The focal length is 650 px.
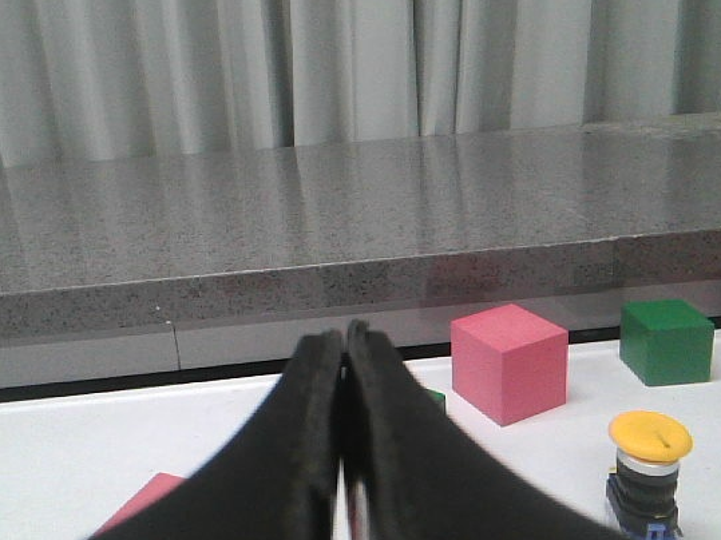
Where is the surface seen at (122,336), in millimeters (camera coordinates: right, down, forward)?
(-195, 54, 540)

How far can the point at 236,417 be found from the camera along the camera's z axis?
51.9 centimetres

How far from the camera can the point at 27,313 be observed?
0.523 m

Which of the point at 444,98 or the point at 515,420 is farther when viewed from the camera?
the point at 444,98

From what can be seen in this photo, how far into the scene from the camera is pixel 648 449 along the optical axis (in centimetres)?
31.8

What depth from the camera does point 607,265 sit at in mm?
562

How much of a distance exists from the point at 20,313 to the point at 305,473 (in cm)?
52.3

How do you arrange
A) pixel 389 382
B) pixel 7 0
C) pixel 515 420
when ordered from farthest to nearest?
pixel 7 0, pixel 515 420, pixel 389 382

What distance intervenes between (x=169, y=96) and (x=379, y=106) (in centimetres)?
31.8

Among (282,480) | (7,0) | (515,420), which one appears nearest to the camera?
(282,480)

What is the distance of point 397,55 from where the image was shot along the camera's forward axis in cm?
95.4

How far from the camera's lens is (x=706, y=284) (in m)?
0.572

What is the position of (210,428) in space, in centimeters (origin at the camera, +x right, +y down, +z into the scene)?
(-11.4, 12.0, 50.7)

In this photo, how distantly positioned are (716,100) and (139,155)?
0.895m

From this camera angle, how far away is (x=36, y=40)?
3.092 ft

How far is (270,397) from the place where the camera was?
9.1 centimetres

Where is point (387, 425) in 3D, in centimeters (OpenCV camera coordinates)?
(0.3, 1.9, 8.2)

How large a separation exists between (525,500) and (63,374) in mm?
548

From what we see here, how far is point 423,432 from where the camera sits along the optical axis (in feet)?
0.264

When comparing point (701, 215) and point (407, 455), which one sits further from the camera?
point (701, 215)

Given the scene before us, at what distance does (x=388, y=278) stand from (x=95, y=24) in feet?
2.173

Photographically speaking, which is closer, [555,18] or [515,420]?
[515,420]

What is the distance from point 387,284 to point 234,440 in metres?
0.473
